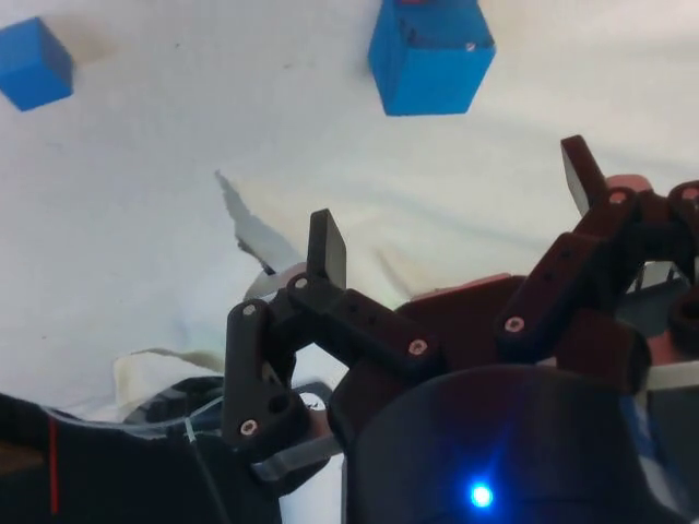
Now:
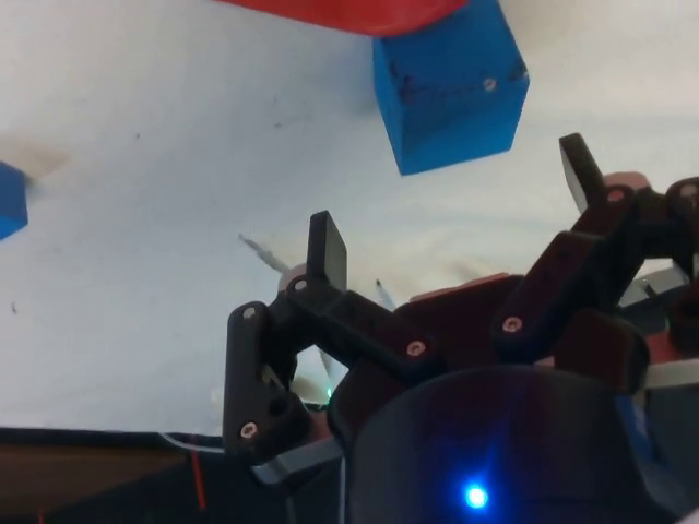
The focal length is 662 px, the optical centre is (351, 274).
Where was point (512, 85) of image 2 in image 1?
[484, 52]
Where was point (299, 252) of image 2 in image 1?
[260, 201]
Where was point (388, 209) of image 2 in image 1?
[342, 174]
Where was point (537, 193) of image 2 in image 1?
[456, 189]
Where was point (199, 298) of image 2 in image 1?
[153, 235]
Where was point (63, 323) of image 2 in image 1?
[20, 235]
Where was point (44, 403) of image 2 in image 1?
out of view
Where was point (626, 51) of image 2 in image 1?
[545, 71]
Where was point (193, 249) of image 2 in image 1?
[172, 176]
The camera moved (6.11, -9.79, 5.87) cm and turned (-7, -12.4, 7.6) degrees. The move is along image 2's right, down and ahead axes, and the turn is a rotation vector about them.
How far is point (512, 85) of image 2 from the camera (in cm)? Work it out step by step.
In image 1: (484, 52)
Lens distortion: small
Without the rotation = (484, 52) rotated by (7, 12.4, -7.6) degrees = (613, -90)
Disparity in y = -90 - 85 = -175 px
Pixels from centre = -90 - 274 = -364 px
Depth = (focal length * move down - pixels from centre * move ahead) / disparity = (662 * (-9.79) - (-364) * 5.87) / (-175) = (-6480.98 - (-2136.68)) / (-175) = -4344.3 / (-175) = 24.8 cm
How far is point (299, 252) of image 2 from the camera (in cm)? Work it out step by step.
In image 1: (260, 201)
Lens distortion: small
Without the rotation = (260, 201) rotated by (7, 12.4, -7.6) degrees = (389, 122)
Disparity in y = 122 - 252 = -130 px
Pixels from centre = 122 - 274 = -152 px
Depth = (focal length * move down - pixels from centre * move ahead) / disparity = (662 * (-9.79) - (-152) * 5.87) / (-130) = (-6480.98 - (-892.24)) / (-130) = -5588.74 / (-130) = 43.0 cm
